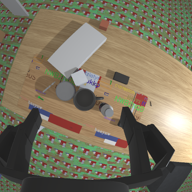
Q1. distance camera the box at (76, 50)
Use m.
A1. 0.469 meters

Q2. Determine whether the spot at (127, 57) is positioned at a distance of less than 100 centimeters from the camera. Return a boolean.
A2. True

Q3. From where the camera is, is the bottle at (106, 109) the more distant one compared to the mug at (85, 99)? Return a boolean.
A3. False

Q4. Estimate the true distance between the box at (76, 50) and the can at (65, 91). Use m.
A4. 0.185 meters

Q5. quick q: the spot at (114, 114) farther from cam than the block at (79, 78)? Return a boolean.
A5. True

